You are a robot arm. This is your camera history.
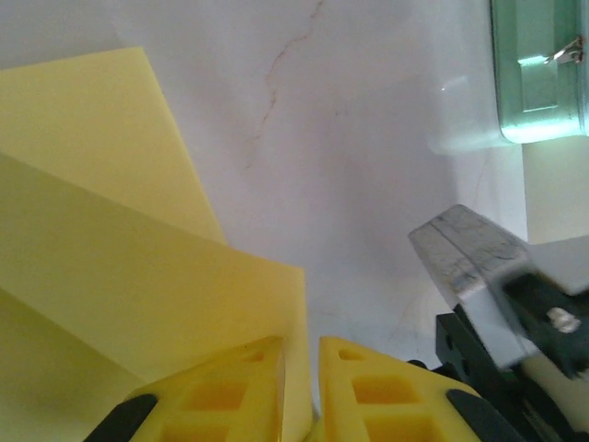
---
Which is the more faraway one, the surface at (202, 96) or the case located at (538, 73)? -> I'd go with the case located at (538, 73).
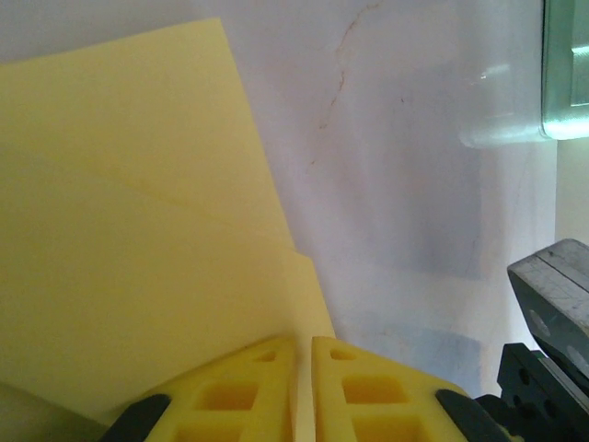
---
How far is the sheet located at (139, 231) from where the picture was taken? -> The sheet located at (139, 231) sits about 2.7 inches away.
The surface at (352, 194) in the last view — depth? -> I'd estimate 4.9 inches.
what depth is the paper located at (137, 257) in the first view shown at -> 3.9 inches or so.
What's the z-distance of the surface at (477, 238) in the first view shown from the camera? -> Maybe 4.4 inches.
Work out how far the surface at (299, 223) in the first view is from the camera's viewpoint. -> Estimated at 6.1 inches.
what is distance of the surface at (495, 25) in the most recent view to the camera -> The camera is 10.0 inches from the surface at (495, 25) in the most recent view.
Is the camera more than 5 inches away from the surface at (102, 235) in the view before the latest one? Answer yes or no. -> no
